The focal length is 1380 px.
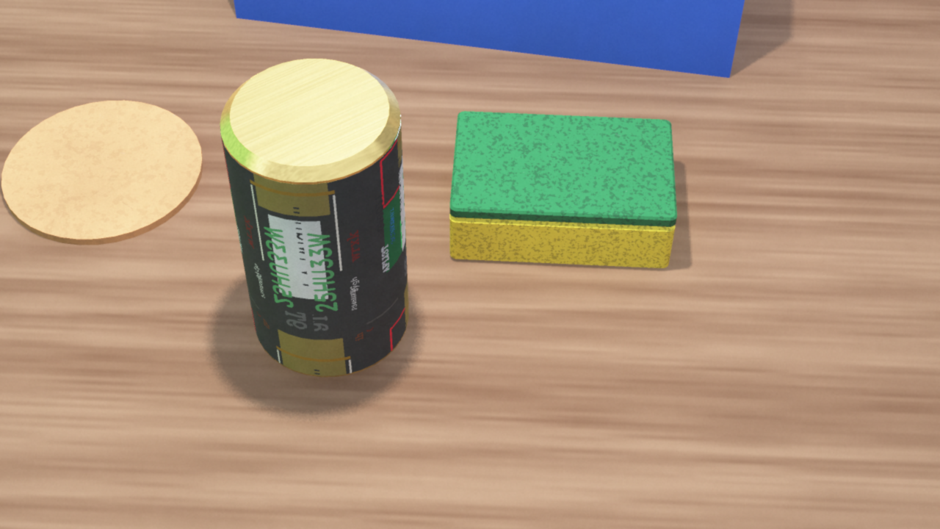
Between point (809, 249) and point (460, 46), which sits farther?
point (460, 46)

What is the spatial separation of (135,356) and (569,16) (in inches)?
10.78

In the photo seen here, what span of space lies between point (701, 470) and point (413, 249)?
16.6cm

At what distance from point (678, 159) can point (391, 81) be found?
0.493 ft

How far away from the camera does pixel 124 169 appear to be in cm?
64.8

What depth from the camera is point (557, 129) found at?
0.624m

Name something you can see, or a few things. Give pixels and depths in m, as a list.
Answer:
- sponge (562, 189): 0.599 m

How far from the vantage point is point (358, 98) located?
19.93 inches

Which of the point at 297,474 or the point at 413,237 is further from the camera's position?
the point at 413,237

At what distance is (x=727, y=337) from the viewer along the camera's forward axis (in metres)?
0.589

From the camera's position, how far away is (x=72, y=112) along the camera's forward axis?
67.4 cm

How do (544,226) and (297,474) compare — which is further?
(544,226)

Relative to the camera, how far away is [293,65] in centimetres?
51.8

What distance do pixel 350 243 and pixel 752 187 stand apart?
0.741 feet

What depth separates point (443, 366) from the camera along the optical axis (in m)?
0.578

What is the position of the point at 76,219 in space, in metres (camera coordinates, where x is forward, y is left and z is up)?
(0.627, 0.179, 0.021)

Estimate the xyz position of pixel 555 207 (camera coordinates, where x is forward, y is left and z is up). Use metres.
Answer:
(0.592, -0.037, 0.024)

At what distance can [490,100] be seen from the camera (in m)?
0.688
